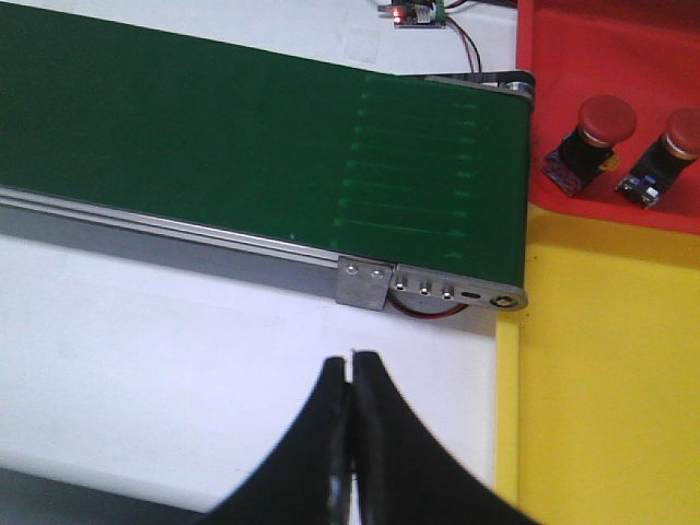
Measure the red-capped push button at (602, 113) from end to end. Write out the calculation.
True size ≈ 3.7 cm
Opposite edges: (588, 99), (627, 138)
Size in the image = √((627 - 588)² + (138 - 99)²) = 55 px
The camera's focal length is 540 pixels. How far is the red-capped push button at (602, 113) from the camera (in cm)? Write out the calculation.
Depth = focal length · true size / size in the image = 540 · 3.7 / 55 = 36.3 cm
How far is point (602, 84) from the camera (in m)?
0.481
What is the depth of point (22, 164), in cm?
33.3
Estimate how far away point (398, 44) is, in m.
0.499
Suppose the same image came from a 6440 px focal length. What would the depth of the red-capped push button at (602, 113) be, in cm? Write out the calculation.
Depth = focal length · true size / size in the image = 6440 · 3.7 / 55 = 433.2 cm
